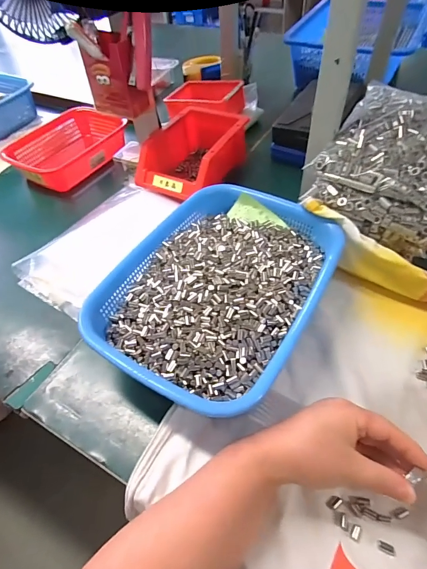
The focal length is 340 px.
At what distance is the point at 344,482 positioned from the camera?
10.24 inches

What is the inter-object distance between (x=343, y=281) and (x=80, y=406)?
13.59 inches

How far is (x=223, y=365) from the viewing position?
0.330 m

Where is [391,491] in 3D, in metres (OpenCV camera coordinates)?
(0.133, 0.155, 0.257)

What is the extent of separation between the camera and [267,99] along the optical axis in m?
0.837

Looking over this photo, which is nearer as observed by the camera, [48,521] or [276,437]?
[276,437]

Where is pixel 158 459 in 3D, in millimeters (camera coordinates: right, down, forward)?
(-51, 161, 317)

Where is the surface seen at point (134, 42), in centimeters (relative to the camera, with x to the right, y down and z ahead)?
(-10.2, -31.5, 44.9)

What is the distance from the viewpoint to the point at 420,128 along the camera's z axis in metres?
0.419

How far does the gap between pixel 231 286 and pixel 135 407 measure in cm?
16.8

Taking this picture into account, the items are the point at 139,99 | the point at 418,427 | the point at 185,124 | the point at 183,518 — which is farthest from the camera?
the point at 185,124

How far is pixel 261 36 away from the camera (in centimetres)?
76.5

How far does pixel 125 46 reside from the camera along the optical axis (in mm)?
450

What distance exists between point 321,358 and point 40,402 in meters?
0.307

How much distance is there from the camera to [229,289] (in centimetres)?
36.5

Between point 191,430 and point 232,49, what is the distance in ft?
2.519

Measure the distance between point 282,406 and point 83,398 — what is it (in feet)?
0.686

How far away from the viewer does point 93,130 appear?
0.722 m

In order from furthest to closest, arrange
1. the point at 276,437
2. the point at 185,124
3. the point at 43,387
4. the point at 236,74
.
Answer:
the point at 236,74 > the point at 185,124 > the point at 43,387 > the point at 276,437

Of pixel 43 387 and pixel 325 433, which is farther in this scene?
pixel 43 387

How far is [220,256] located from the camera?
401 millimetres

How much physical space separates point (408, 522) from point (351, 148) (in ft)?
1.258

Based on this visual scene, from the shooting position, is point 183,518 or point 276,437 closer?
point 183,518
